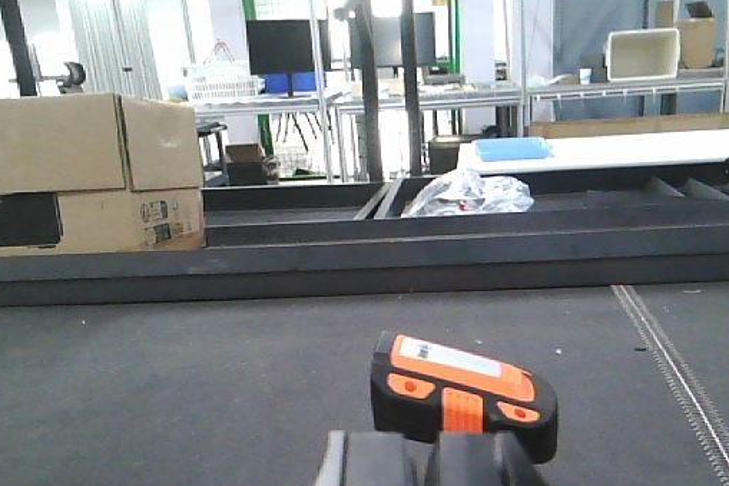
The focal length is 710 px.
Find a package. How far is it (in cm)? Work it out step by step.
Pixel: (92, 172)
Endpoints: (78, 95), (83, 251)
Apparent span = √((83 − 78)² + (251 − 95)²) = 156 px
Actual span ≈ 22.2 cm
Depth = focal length × actual span / apparent span = 710 × 22.2 / 156 = 101.0 cm
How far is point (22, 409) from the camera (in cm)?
75.5
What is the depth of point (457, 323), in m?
0.889
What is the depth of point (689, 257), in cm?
95.4
